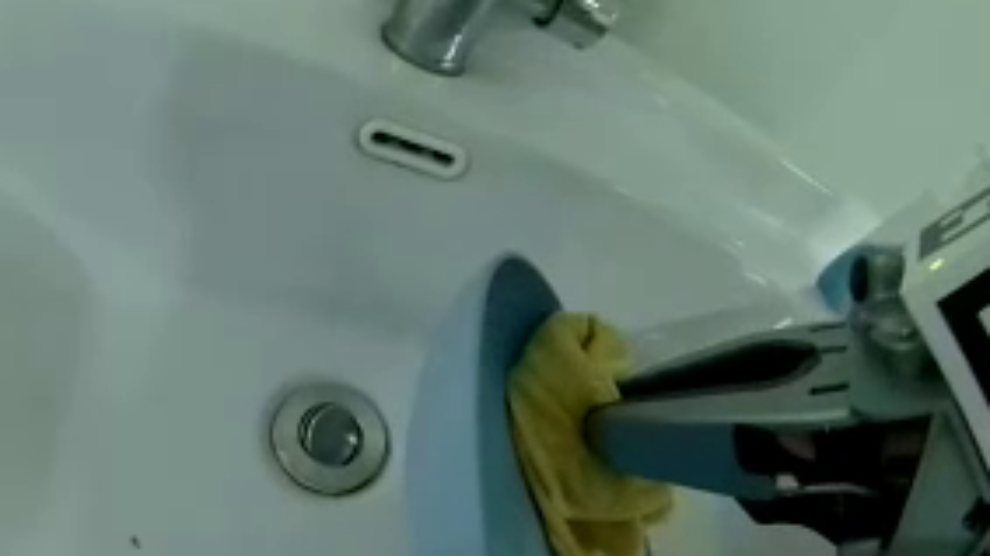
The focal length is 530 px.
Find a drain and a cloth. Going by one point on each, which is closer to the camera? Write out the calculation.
Drain: at (327, 431), depth ≈ 26.6 cm
Cloth: at (599, 519), depth ≈ 19.9 cm
Compare the depths: 19.9 < 26.6
Answer: cloth
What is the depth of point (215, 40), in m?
0.195
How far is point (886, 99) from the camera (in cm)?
47.2
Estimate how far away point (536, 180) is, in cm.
26.5
